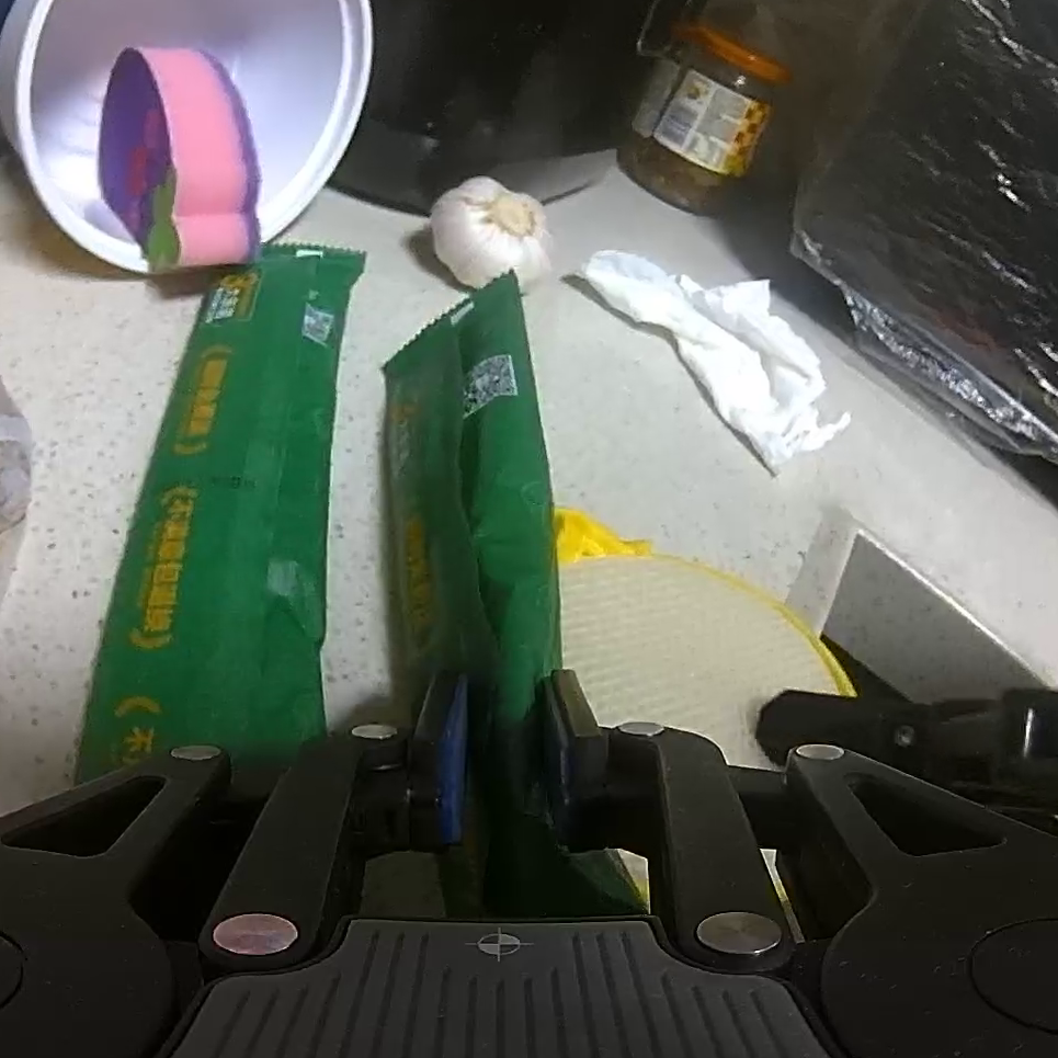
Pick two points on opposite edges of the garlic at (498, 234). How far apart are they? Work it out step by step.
True size ≈ 4.8 cm
Opposite edges: (431, 241), (546, 230)
Size in pixels = √((546 - 431)² + (241 - 230)²) = 116 px
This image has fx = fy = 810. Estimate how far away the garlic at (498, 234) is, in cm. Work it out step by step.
Depth = focal length × true size / size in pixels = 810 × 4.8 / 116 = 33.5 cm
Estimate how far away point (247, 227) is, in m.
0.25
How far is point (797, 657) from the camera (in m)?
0.22
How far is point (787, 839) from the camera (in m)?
0.09
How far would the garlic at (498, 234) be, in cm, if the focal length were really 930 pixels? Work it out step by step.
Depth = focal length × true size / size in pixels = 930 × 4.8 / 116 = 38.5 cm
